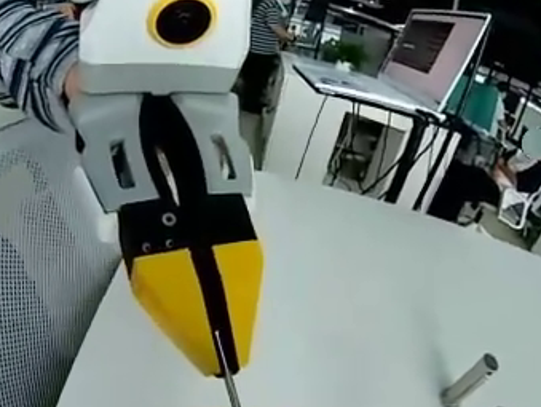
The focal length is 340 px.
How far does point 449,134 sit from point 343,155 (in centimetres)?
101.2

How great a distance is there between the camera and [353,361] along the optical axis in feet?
0.891

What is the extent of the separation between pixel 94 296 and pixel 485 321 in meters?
0.478

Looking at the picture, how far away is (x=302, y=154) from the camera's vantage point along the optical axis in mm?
2115

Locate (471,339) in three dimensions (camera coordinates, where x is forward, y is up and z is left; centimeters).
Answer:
(33.6, -14.9, -25.3)

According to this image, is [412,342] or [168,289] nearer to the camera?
[168,289]

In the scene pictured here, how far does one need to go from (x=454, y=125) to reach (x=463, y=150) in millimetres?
673

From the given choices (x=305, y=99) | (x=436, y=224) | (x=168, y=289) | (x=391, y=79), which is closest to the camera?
(x=168, y=289)

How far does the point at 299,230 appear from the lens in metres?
0.429

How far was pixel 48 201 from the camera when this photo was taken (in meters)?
0.246

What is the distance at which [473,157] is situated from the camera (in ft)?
6.980

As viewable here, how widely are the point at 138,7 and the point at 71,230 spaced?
232 millimetres

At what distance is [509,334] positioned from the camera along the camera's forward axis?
14.28 inches

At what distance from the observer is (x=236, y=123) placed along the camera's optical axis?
0.527 ft

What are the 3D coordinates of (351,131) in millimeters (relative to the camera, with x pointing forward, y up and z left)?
(2502, 559, -626)

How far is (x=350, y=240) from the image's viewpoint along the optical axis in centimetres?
44.3

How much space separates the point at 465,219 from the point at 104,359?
2566mm

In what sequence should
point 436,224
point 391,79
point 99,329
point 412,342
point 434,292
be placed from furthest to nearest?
point 391,79
point 436,224
point 434,292
point 412,342
point 99,329

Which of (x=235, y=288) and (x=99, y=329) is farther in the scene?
(x=99, y=329)

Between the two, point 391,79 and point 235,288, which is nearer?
point 235,288

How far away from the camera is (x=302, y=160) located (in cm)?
212.6

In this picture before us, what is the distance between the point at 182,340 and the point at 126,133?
0.086m

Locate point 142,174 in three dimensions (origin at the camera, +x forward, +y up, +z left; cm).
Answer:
(12.3, 1.2, 4.8)
